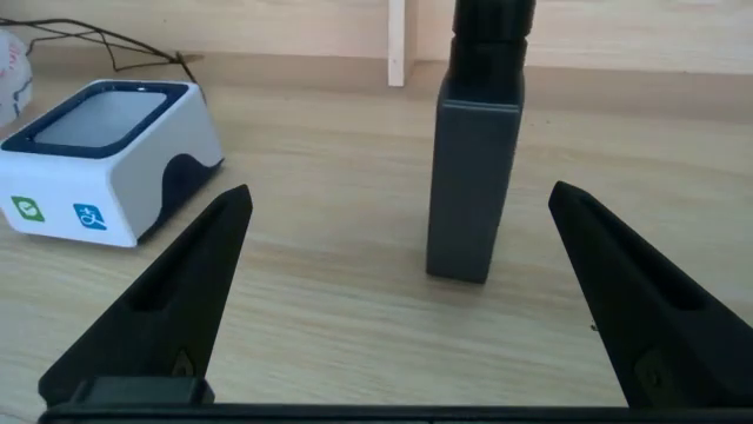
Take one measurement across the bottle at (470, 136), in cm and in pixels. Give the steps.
Actual span ≈ 3.4 cm
Endpoints: (435, 131), (515, 143)
Apparent span = √((515 − 435)² + (143 − 131)²) = 81 px
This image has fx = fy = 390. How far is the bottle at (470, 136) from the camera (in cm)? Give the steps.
Distance from the camera = focal length × actual span ÷ apparent span = 390 × 3.4 ÷ 81 = 16.4 cm
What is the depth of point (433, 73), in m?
0.465
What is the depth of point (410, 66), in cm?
46.3
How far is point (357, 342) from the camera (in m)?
0.187
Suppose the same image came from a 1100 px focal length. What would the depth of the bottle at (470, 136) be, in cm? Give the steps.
Distance from the camera = focal length × actual span ÷ apparent span = 1100 × 3.4 ÷ 81 = 46.2 cm
